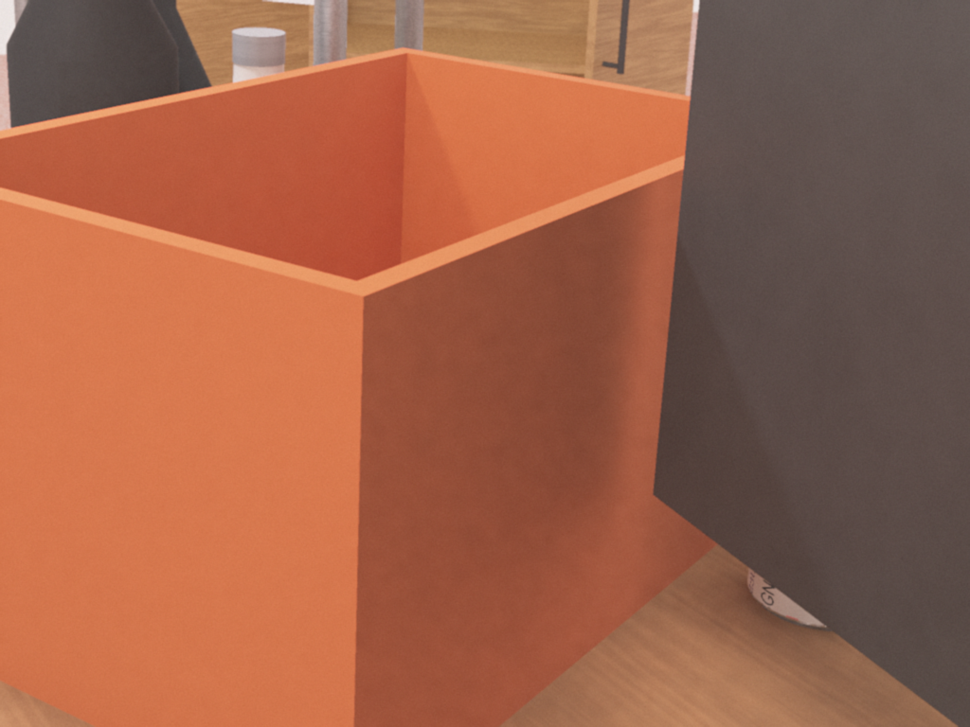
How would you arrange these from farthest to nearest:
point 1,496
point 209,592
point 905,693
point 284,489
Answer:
point 905,693, point 1,496, point 209,592, point 284,489

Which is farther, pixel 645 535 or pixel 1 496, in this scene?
pixel 645 535

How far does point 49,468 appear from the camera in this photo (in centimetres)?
64.7

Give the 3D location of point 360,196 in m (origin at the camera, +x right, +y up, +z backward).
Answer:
(-0.072, 0.097, -0.941)

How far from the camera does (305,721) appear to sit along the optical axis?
604 millimetres

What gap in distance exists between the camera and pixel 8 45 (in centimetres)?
83.4

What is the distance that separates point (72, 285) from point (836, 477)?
0.296 m

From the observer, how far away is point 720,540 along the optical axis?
68.3cm

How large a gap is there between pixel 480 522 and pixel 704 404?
0.114 m

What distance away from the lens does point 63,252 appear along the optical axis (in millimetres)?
606

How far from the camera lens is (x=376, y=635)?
589mm

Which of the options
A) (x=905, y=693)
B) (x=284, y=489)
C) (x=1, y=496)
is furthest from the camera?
(x=905, y=693)

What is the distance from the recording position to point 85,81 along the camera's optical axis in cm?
81.5

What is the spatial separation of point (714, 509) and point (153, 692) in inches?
9.54

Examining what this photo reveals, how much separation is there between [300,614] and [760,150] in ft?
0.813

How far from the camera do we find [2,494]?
668mm

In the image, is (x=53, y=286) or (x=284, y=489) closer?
(x=284, y=489)

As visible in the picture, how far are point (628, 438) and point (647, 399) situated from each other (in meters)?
0.021

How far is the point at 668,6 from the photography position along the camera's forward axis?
2.530 m

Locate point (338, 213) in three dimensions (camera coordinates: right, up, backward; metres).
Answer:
(-0.084, 0.086, -0.927)

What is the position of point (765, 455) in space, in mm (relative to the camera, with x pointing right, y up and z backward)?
(112, -37, -646)

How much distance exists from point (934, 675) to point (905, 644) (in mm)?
17

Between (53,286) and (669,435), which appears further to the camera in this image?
(669,435)
